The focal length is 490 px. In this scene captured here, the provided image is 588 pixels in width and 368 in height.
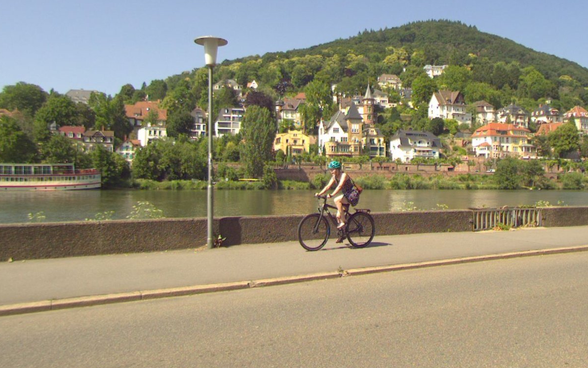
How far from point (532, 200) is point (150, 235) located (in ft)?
43.7

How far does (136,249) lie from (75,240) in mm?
1031

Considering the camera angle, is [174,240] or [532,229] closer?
[174,240]

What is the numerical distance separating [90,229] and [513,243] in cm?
846

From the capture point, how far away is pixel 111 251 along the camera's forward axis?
890cm

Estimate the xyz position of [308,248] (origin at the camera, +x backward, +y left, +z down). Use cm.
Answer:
(-944, -30, 119)

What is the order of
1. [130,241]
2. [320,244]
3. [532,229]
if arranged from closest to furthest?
[130,241], [320,244], [532,229]

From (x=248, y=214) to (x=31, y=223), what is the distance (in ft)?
12.8

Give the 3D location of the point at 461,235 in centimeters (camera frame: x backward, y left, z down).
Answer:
(-1144, -398, 117)

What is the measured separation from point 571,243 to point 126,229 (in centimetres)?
939

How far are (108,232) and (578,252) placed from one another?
30.8 feet

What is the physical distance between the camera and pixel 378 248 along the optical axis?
942 cm

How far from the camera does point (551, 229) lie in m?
13.3

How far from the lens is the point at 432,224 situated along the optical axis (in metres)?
12.6

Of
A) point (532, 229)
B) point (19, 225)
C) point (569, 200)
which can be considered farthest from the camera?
point (569, 200)

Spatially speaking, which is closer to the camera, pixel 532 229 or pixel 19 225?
pixel 19 225

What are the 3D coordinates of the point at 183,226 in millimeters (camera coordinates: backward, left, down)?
(-9573, 2129, 779)

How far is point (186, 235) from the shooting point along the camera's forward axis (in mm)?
9580

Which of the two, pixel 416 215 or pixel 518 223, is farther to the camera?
pixel 518 223

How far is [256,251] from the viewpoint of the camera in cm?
907

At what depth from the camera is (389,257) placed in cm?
873

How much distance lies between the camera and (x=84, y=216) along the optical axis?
34.0 feet

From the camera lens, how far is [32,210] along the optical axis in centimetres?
962
